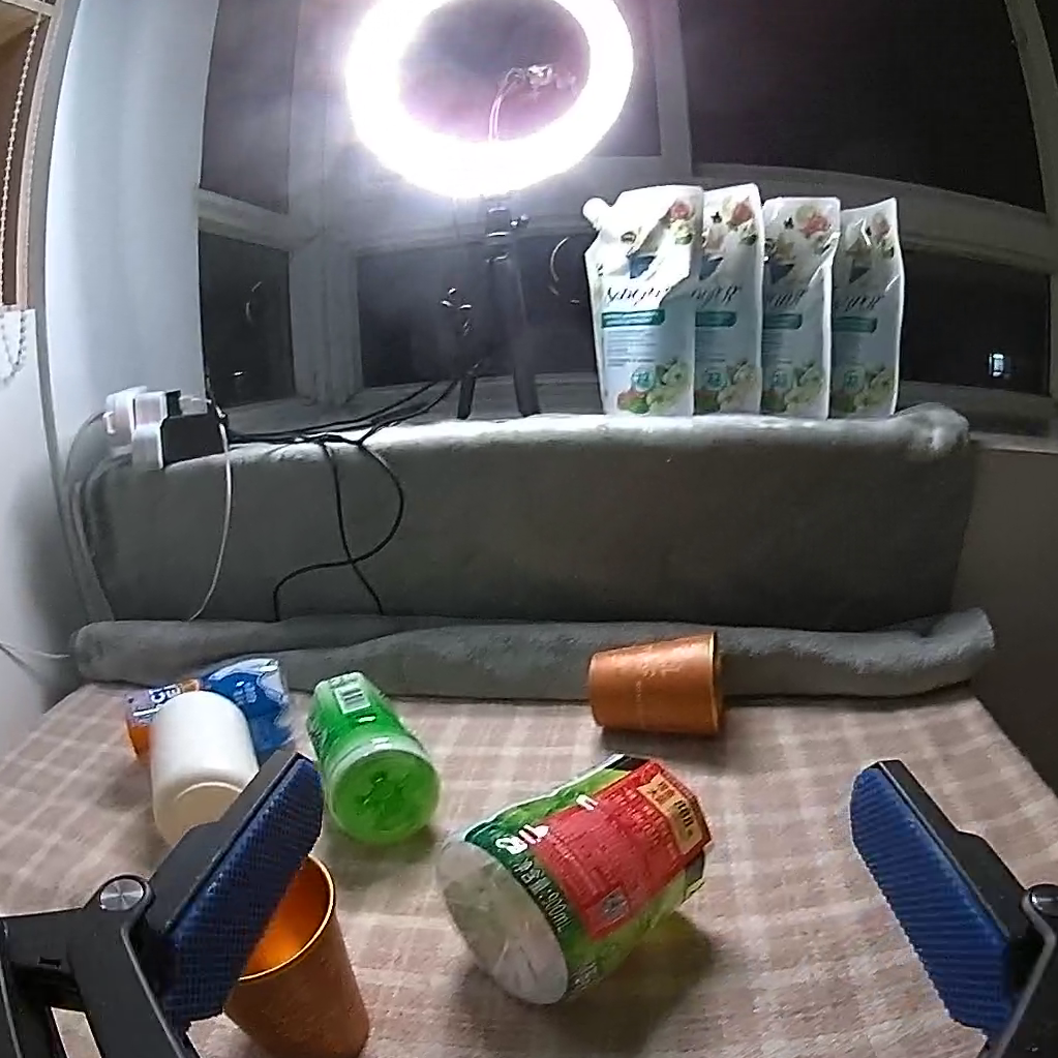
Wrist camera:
> Exchanging the orange metal cup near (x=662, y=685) with the bottle near (x=381, y=778), does the bottle near (x=381, y=778) travel toward the image's right or left side?
right
> From the camera's view, which way should the bottle near (x=381, y=778) not be slid if it is meant to get closer to the orange metal cup sideways: right or left?
left
